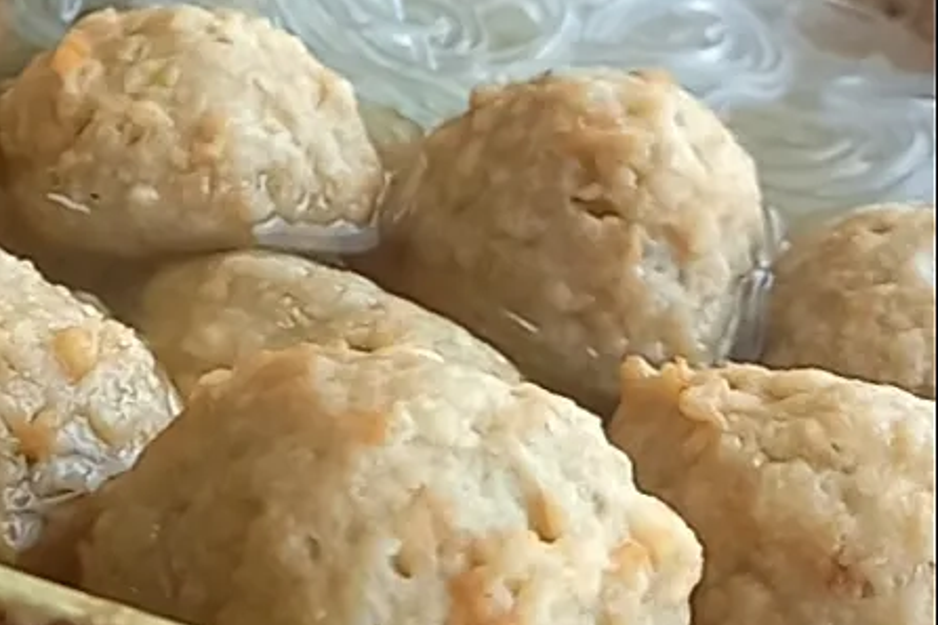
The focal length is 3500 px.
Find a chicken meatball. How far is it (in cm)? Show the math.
Location: (409, 535)
Edges: (123, 476), (686, 609)
Apparent size = √((686 − 123)² + (609 − 476)²) = 578 px
Physical size ≈ 5.0 cm
Distance = focal length × physical size / apparent size = 3500 × 5.0 / 578 = 30.3 cm
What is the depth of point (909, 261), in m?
0.345
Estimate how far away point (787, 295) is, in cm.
34.9
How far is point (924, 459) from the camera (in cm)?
31.2
